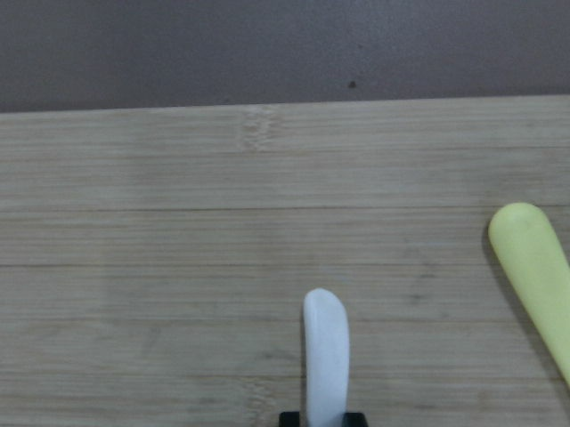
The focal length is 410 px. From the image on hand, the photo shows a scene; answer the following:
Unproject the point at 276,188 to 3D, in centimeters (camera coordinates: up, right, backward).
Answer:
(1.0, -0.4, -16.5)

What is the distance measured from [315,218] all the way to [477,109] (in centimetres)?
7.5

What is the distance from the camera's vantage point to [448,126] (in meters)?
0.160

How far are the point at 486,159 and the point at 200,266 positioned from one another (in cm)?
12.0

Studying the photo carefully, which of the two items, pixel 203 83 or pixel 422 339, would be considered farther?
pixel 203 83

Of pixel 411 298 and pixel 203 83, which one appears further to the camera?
pixel 203 83

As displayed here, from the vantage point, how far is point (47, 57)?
187 millimetres

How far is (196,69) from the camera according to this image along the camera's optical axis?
0.183 meters

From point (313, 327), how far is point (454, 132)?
9.4 cm

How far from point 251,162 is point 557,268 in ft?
0.393

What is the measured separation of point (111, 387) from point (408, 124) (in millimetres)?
162

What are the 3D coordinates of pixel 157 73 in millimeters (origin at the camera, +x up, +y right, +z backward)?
(62, -58, -184)

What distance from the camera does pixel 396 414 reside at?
0.163 meters

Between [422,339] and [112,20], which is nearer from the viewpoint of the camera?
[422,339]

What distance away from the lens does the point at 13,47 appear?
188mm

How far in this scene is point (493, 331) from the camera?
160 millimetres

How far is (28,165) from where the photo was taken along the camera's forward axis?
0.565ft

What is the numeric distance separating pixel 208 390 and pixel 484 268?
0.394 feet

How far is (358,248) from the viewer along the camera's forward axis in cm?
16.3

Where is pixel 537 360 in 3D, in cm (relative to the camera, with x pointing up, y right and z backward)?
(-5.7, 9.7, -15.8)

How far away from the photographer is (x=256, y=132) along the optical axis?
0.166 meters
